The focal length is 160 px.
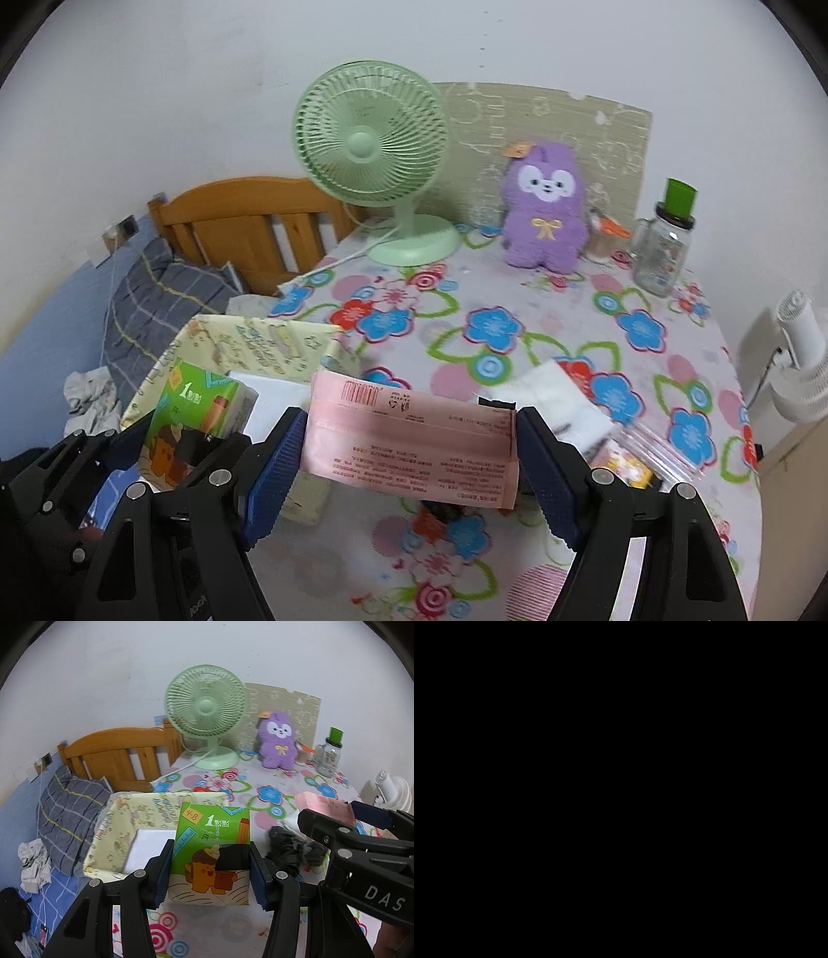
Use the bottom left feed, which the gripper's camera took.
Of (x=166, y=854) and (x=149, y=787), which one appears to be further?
(x=149, y=787)

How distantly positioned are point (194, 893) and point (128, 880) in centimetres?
4.0

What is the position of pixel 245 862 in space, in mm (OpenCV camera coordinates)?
(23, 38, 94)

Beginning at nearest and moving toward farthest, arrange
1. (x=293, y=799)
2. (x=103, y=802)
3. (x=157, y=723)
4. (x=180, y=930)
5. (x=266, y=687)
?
(x=180, y=930) → (x=293, y=799) → (x=266, y=687) → (x=157, y=723) → (x=103, y=802)

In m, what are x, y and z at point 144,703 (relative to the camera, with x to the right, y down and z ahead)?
(-0.277, -0.422, 0.541)

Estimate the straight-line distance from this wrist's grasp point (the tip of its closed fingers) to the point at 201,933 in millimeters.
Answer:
159

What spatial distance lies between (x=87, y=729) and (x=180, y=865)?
97.9cm

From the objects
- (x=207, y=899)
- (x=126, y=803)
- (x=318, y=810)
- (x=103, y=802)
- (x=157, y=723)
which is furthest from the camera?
(x=103, y=802)

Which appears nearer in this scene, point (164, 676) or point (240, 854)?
point (240, 854)

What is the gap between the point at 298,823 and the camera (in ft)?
0.35

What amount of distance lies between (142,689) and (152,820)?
0.57 metres

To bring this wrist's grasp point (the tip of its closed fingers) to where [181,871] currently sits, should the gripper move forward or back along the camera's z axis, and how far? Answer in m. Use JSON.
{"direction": "back", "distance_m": 0.040}

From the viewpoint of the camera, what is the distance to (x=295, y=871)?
20.6cm

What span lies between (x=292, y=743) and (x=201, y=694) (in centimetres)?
34.7

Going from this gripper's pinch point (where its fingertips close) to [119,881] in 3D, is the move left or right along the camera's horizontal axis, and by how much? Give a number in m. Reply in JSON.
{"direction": "left", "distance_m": 0.049}

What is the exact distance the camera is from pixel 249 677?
1.417ft

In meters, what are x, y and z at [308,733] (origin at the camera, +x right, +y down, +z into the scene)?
(0.411, -0.283, 0.517)

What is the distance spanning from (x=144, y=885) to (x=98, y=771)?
991 mm

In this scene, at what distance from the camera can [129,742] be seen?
64.1 centimetres

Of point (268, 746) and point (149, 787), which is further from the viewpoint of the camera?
point (149, 787)

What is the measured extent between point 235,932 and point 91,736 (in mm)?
981

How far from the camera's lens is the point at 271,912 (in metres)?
0.19

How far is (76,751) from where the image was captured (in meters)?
0.70

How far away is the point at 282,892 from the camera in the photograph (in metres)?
0.06

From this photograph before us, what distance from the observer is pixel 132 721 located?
1.973 ft

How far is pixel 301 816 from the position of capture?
0.348ft

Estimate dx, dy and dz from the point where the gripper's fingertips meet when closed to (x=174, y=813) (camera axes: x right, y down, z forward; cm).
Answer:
(-6.1, -1.6, 14.4)
